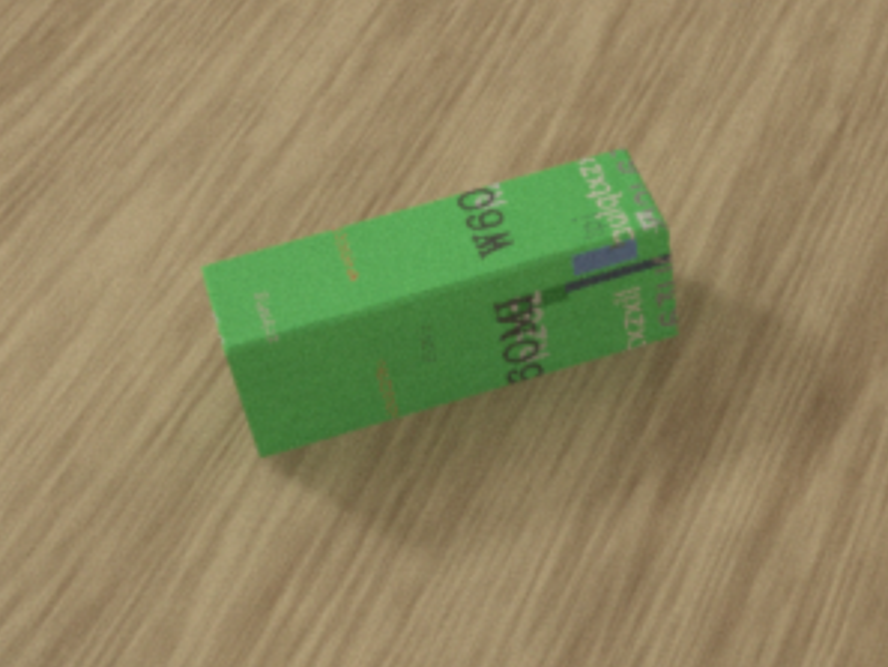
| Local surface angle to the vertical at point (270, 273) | 90° |
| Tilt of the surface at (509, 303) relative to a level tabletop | 90° |
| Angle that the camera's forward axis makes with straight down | 47° |
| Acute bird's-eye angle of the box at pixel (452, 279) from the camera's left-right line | 15° |
